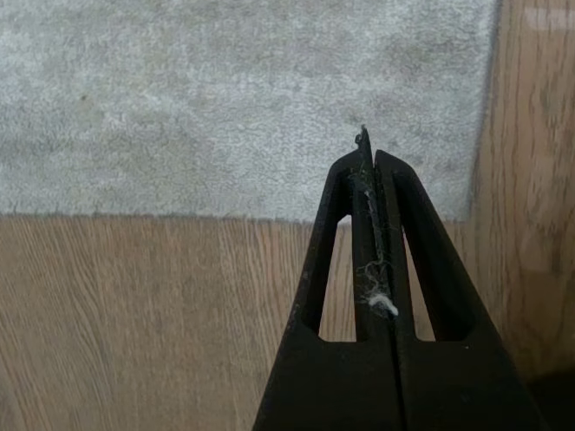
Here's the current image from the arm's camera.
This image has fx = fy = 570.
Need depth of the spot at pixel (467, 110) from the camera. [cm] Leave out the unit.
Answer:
44.8
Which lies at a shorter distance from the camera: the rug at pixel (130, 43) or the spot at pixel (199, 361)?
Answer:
rug at pixel (130, 43)
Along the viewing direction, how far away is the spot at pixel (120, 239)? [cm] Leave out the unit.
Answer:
54.5
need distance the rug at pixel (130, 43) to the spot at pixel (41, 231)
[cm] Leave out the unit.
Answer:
21.3
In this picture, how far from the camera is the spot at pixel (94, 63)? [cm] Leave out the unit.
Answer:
46.6
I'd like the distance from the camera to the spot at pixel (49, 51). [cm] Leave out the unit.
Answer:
46.7
